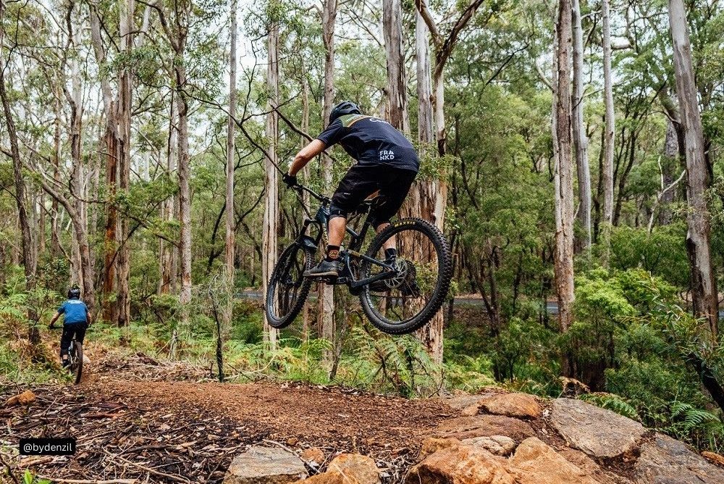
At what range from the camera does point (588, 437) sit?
3.85 meters

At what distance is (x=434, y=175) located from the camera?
8.44 m

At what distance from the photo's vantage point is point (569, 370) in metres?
12.8

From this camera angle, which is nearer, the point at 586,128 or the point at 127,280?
the point at 127,280

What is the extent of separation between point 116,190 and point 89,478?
11.1 m

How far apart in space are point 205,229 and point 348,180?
2644 centimetres

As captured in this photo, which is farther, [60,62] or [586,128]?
[586,128]

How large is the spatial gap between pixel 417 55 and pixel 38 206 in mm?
40475

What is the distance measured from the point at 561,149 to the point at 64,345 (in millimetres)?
12524

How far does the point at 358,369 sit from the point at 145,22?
14.7 m

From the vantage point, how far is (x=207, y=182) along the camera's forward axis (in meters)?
18.7

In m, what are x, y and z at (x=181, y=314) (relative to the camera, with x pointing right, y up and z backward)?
(-2.88, -1.15, -7.57)

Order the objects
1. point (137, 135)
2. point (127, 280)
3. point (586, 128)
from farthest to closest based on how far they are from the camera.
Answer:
point (137, 135)
point (586, 128)
point (127, 280)

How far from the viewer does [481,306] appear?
23.8m

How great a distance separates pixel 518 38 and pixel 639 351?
1363 cm

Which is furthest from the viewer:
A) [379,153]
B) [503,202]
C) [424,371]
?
[503,202]

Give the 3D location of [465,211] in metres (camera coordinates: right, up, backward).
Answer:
(4.19, 1.25, -19.31)

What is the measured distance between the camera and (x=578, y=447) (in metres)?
3.75

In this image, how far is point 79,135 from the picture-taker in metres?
13.4

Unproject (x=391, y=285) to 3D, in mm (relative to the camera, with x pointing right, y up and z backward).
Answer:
(257, -377, -4160)

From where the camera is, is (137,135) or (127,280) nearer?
(127,280)

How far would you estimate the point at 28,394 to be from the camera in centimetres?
457

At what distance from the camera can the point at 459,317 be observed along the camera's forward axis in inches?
880
